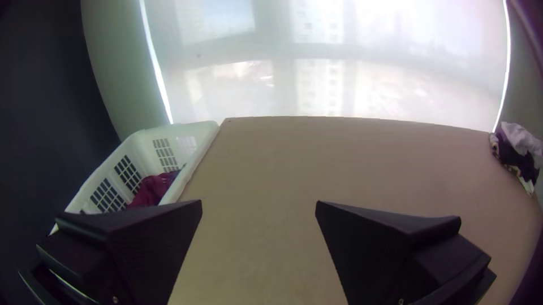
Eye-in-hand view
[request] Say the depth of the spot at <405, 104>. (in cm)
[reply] ~62.5 cm
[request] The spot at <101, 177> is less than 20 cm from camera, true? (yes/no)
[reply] no
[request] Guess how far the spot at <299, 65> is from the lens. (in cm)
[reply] ~65.5 cm
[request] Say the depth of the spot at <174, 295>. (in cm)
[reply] ~19.9 cm
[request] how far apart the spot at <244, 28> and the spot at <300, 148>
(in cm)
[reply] ~50.2 cm
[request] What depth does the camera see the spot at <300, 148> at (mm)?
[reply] ~432 mm
